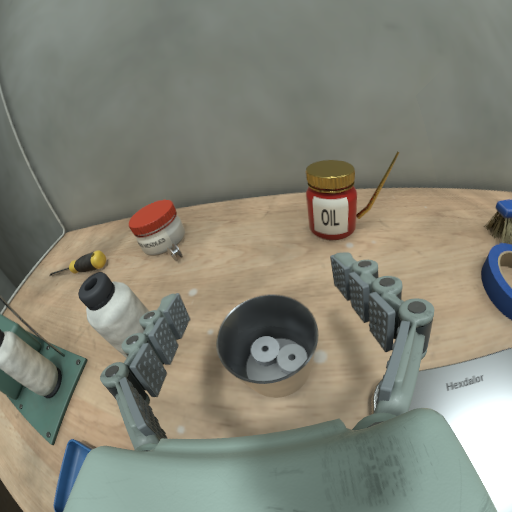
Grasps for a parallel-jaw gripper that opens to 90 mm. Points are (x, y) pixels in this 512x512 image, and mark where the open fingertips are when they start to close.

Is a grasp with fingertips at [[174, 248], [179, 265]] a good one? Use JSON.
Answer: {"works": false, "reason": "blocked"}

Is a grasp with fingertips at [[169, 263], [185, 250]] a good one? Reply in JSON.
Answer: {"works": true}

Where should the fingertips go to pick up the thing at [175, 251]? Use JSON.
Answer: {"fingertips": [[163, 265], [189, 247]]}

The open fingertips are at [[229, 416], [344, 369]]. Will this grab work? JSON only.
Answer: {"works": false, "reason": "slips"}

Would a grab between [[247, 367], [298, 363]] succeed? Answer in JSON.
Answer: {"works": false, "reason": "too_narrow"}

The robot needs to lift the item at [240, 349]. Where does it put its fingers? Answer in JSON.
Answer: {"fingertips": [[228, 380], [323, 346]]}

